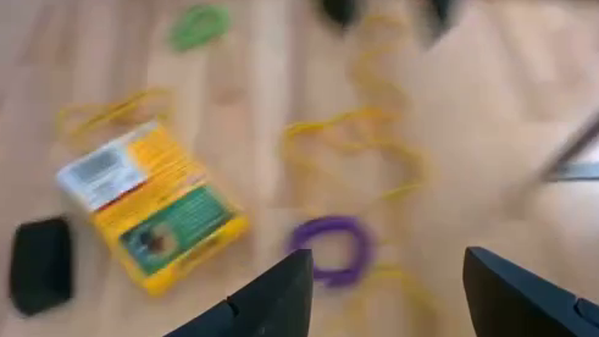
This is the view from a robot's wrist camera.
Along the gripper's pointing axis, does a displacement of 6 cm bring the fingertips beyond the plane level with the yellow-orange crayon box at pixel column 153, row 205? Nope
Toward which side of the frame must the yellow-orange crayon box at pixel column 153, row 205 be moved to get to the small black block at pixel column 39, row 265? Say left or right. left
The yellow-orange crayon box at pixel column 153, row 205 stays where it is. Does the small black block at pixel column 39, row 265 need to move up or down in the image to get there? up
